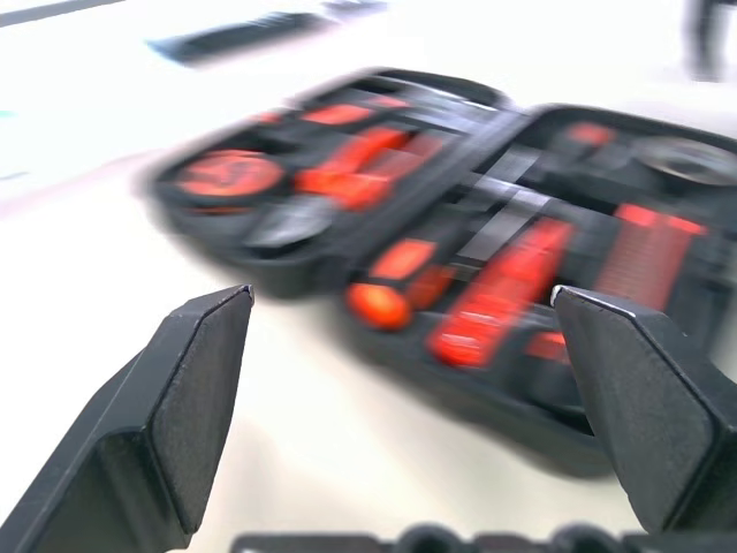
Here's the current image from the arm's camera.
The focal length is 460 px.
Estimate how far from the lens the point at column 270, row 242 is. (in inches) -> approximately 8.2 in
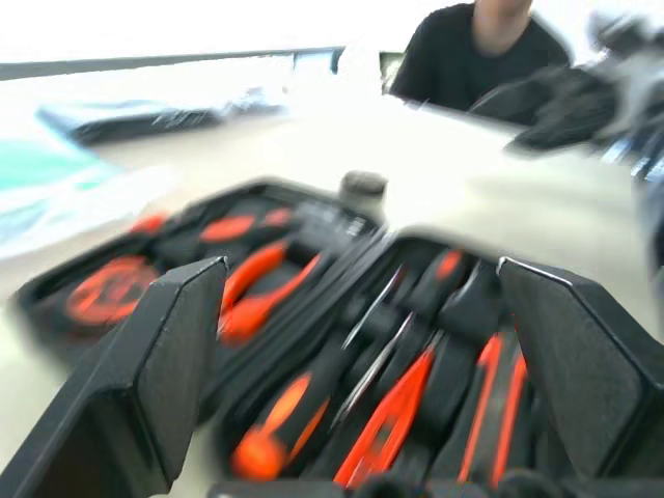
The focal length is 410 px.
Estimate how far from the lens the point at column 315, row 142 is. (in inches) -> approximately 22.3 in
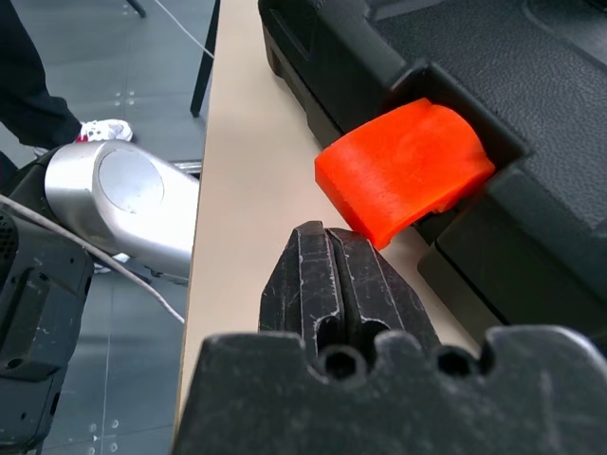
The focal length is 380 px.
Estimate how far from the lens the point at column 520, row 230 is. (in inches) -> approximately 3.7 in
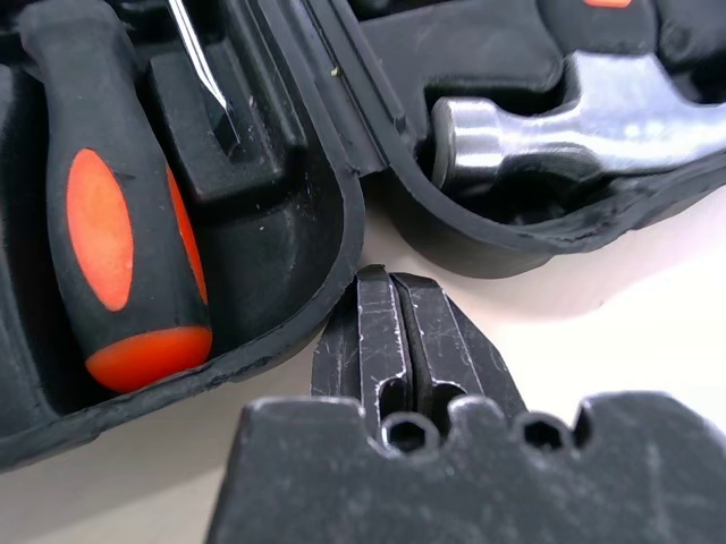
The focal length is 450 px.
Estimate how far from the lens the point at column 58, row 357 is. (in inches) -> approximately 3.4 in
